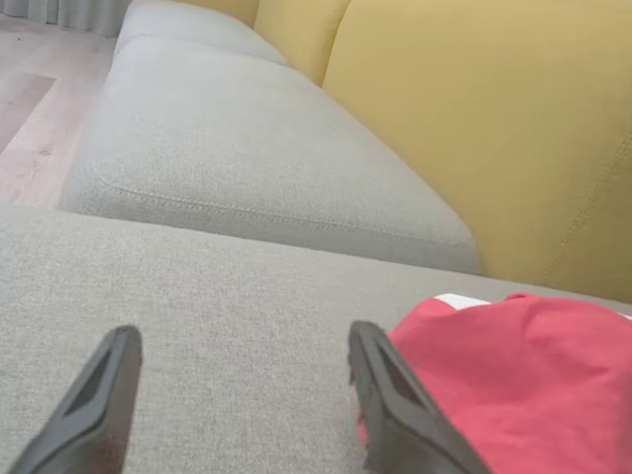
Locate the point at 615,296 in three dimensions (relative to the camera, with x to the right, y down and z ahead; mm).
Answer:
(400, 83, 758)

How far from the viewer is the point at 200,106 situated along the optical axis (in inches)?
33.67

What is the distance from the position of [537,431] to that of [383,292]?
21.9 cm

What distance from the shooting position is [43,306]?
0.944 feet

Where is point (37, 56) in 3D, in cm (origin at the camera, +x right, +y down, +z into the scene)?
(-131.1, -85.9, 241.5)

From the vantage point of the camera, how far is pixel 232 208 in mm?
618

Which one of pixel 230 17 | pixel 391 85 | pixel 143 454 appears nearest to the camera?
pixel 143 454

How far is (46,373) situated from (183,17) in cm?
203.4

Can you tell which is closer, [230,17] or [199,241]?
[199,241]

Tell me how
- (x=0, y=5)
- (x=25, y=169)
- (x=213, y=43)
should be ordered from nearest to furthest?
(x=25, y=169) → (x=213, y=43) → (x=0, y=5)

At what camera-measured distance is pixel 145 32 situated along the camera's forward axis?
1.60 m

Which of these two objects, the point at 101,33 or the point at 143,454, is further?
the point at 101,33

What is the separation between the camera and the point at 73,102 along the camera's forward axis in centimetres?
193.2

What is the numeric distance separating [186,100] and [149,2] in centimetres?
176.6

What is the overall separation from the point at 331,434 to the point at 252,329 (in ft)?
0.29

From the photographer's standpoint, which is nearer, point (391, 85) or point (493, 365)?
point (493, 365)

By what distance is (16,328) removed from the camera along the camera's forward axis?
26.6cm

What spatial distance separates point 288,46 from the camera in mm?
2024

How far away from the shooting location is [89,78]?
2.32 metres

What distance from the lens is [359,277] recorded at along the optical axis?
44.6cm

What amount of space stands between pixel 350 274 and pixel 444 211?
387mm

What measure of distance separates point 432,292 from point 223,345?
21.9 cm

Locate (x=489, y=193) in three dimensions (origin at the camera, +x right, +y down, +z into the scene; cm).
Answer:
(25.5, -6.2, 83.7)
